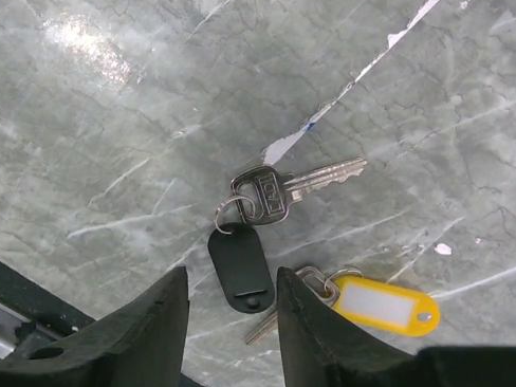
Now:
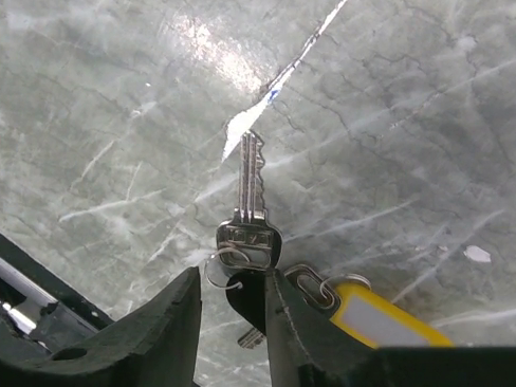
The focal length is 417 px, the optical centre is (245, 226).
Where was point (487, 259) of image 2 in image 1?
[449, 252]
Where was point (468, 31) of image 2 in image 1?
[458, 91]
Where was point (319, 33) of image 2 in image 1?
[355, 81]
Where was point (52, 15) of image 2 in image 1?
[101, 35]
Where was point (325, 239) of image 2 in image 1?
[334, 243]
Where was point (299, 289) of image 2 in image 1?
[310, 285]
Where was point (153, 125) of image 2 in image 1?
[194, 145]
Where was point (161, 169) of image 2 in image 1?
[194, 186]
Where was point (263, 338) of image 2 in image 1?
[266, 331]
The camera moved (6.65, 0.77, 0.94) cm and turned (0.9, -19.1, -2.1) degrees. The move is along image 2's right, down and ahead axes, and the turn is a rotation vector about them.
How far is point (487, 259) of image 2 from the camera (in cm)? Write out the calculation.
In image 1: (449, 252)
Lens distortion: small
Corrected for the turn = (449, 252) rotated by (-0.9, 19.1, 2.1) degrees = (663, 279)
Disparity in x = 663 - 487 = 176 px
Pixels from centre = 663 - 245 = 418 px
Depth = (focal length × move right - pixels from centre × move ahead) / disparity = (417 × 6.65 - 418 × 0.94) / 176 = (2773.05 - 392.92) / 176 = 2380.13 / 176 = 13.5 cm
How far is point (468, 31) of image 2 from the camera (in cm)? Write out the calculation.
In image 1: (458, 91)
Lens distortion: small
Corrected for the turn = (458, 91) rotated by (-0.9, 19.1, 2.1) degrees = (684, 74)
Disparity in x = 684 - 468 = 216 px
Pixels from centre = 684 - 245 = 439 px
Depth = (focal length × move right - pixels from centre × move ahead) / disparity = (417 × 6.65 - 439 × 0.94) / 216 = (2773.05 - 412.66) / 216 = 2360.39 / 216 = 10.9 cm
